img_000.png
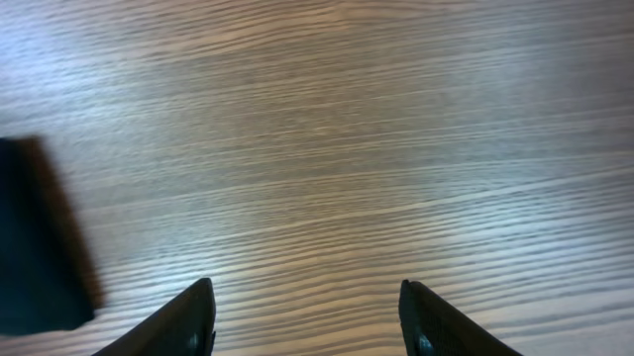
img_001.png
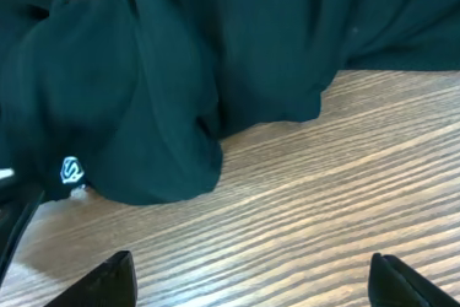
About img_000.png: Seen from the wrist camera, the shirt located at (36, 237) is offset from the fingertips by 19.2 centimetres to the left.
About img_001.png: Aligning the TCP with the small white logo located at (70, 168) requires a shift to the left.
